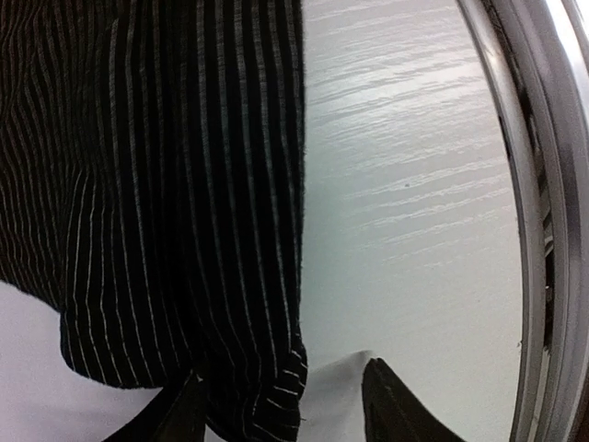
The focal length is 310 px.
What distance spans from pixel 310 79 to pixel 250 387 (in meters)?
0.098

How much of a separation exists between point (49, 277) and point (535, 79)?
20.1 cm

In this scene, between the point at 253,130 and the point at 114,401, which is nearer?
the point at 253,130

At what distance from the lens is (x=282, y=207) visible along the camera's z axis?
0.087 metres

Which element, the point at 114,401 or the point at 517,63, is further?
the point at 114,401

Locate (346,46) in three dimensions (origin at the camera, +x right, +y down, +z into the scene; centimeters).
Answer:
(1.9, -5.2, 8.6)

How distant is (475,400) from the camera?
0.101 metres

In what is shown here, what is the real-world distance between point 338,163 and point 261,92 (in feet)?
0.100

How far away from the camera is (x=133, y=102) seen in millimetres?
79

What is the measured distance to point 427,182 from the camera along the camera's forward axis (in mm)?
90

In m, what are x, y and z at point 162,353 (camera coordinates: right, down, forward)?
(-0.040, 0.044, 0.089)

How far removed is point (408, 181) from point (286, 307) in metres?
0.053

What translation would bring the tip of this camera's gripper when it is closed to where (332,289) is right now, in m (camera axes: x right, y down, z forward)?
(0.015, -0.029, 0.005)

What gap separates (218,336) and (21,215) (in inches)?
3.87

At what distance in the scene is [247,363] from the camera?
0.295 ft

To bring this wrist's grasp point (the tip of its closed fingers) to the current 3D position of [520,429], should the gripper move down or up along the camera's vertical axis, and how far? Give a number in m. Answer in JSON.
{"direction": "down", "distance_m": 0.057}

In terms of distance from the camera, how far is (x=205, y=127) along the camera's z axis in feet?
0.264

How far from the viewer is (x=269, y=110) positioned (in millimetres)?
83

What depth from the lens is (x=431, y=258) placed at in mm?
94

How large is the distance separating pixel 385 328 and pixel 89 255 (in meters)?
0.101

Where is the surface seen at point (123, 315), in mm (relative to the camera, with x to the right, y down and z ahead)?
(-51, 31, 86)

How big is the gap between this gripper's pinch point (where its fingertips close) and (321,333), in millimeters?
19

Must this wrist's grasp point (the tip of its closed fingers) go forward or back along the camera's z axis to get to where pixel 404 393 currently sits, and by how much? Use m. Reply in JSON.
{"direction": "back", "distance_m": 0.023}

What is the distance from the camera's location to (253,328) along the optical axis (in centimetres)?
8.9
